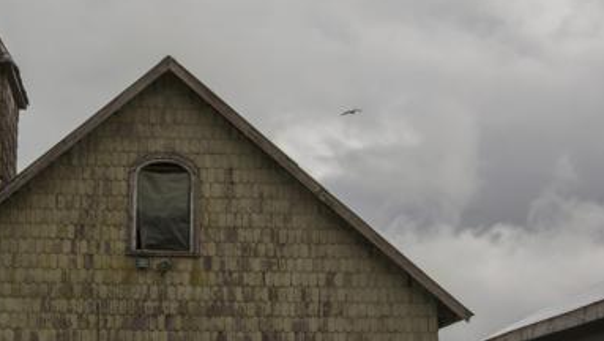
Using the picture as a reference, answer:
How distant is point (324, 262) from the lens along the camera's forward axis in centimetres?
1737

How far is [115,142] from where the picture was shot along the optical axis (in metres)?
17.4

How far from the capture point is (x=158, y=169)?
17.4 m

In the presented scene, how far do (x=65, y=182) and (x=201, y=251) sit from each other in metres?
2.19

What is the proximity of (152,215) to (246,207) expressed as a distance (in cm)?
137

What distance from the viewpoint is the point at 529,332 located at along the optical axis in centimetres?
2066

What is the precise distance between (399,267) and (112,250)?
4091 millimetres

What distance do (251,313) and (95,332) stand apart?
7.27ft

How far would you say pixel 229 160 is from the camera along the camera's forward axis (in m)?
17.5

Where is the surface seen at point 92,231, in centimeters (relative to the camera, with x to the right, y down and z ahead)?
(-298, 86, 1700)

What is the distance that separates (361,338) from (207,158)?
11.1ft

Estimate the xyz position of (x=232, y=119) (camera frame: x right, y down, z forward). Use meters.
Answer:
(-1.00, -0.74, 17.47)

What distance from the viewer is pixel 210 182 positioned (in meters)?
17.4

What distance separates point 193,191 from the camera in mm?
17339

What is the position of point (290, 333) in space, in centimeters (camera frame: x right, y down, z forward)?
(-16, 230, 1708)

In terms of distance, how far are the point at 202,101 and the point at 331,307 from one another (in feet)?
11.5

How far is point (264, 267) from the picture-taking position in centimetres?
1725

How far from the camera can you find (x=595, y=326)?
19.8 meters
